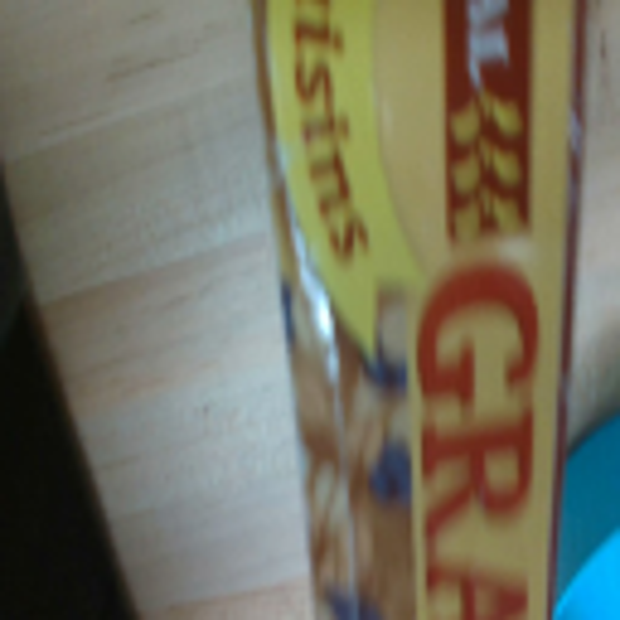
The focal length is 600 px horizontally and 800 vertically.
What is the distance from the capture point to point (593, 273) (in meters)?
0.199

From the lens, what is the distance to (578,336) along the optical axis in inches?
8.13

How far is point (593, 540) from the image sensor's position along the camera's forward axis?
0.185 meters

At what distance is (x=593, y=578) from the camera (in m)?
0.238

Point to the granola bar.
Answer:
(423, 293)
